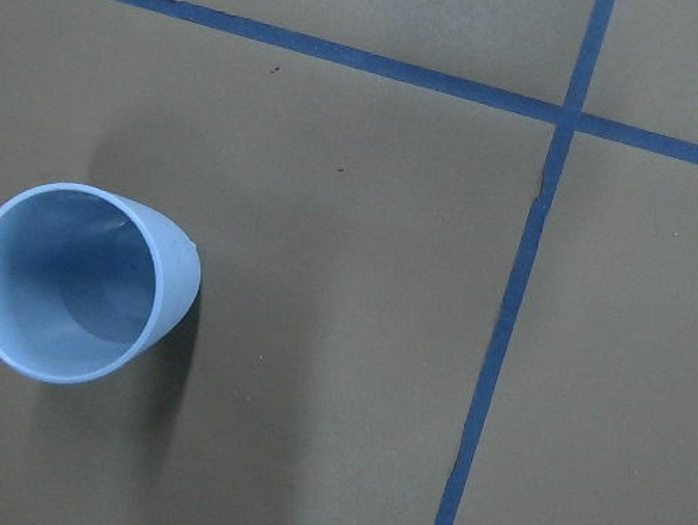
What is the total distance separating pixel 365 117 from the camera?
0.351m

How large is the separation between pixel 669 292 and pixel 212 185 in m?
0.253

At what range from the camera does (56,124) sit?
1.170ft

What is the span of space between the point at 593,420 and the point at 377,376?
11.9 cm

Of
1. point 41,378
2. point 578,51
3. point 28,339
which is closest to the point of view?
point 41,378

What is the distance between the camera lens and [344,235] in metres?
0.353

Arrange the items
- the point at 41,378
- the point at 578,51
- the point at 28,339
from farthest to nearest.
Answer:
the point at 578,51 > the point at 28,339 > the point at 41,378

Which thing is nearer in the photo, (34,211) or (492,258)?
(34,211)

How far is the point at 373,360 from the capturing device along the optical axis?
1.166ft

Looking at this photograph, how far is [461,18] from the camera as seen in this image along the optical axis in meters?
0.347

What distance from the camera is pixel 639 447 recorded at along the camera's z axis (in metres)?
0.352

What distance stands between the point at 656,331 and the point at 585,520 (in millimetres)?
109

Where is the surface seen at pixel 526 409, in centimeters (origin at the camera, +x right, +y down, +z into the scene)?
(9.6, 8.0, 35.3)

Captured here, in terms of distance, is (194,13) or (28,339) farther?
(194,13)

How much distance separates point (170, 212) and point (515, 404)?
216 mm

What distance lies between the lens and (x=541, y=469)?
1.162 feet

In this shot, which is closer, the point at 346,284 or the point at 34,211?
the point at 34,211

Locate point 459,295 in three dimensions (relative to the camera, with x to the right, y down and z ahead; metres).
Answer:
(0.060, 0.018, 0.352)

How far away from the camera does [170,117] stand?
1.163 feet

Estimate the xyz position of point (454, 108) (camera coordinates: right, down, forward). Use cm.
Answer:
(5.7, -8.3, 34.9)

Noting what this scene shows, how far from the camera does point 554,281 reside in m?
0.350

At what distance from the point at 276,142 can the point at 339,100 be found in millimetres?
41

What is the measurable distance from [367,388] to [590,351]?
122mm
